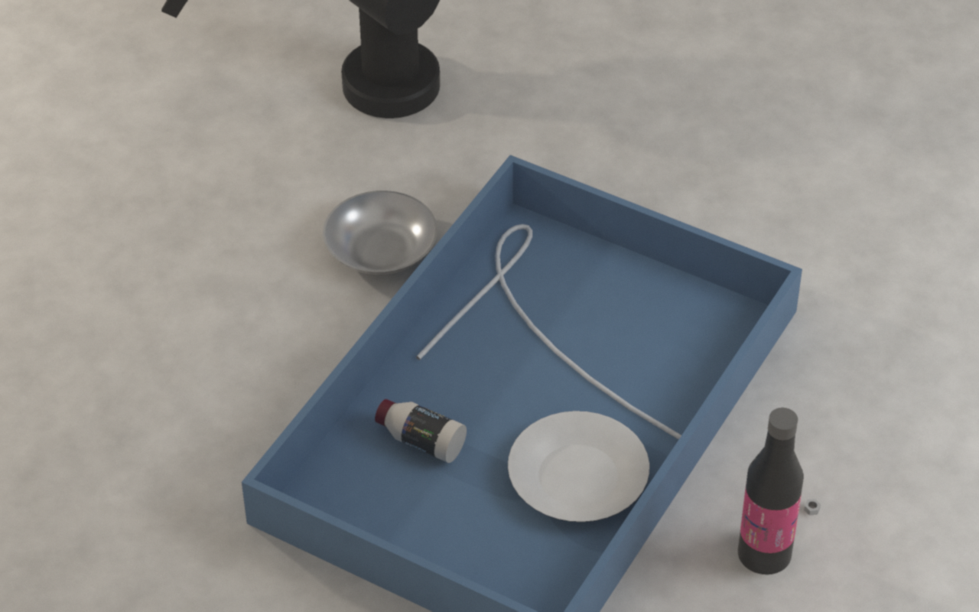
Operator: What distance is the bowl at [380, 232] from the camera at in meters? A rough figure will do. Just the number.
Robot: 2.9
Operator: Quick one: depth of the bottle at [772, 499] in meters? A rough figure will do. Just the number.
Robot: 2.5
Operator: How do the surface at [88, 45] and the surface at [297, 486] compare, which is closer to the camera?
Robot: surface at [297, 486]
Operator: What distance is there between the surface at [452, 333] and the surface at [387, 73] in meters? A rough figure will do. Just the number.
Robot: 0.4
